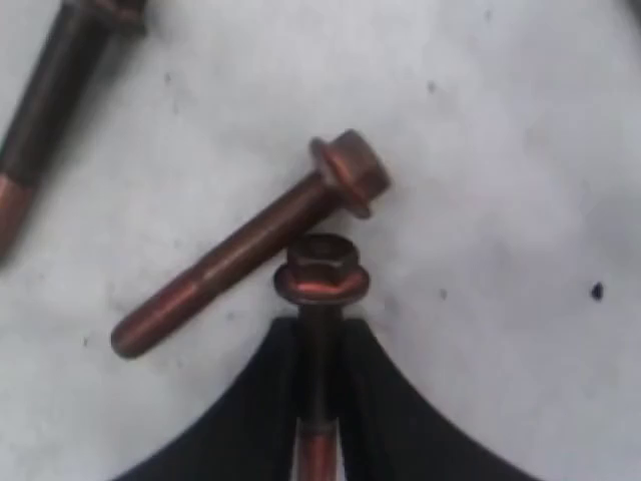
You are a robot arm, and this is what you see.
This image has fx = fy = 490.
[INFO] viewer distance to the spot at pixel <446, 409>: 0.13 m
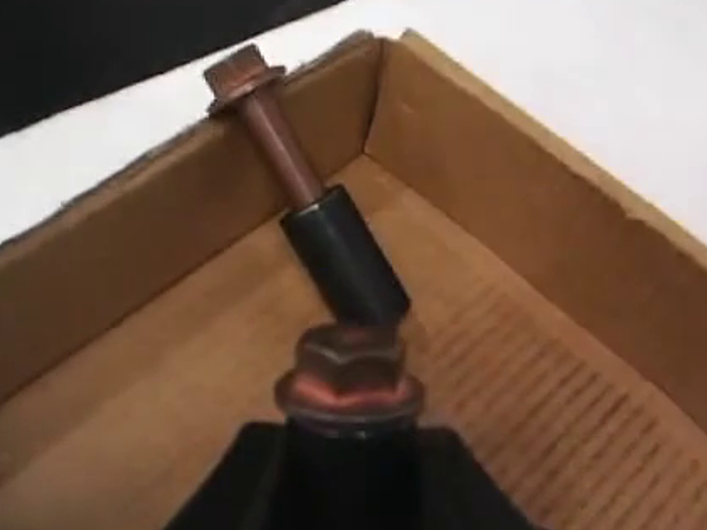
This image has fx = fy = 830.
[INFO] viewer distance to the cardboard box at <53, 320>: 0.19 m
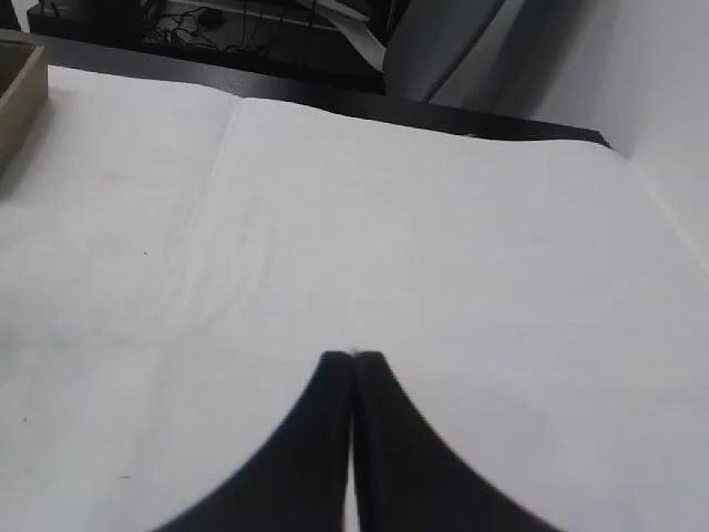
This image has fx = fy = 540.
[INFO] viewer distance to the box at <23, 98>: 0.39 m
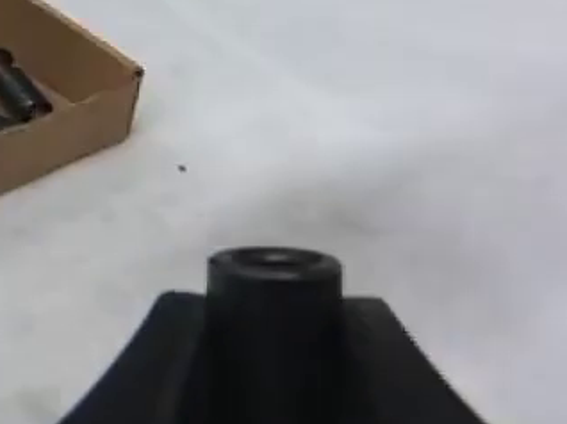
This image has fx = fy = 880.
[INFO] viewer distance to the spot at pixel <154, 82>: 0.51 m
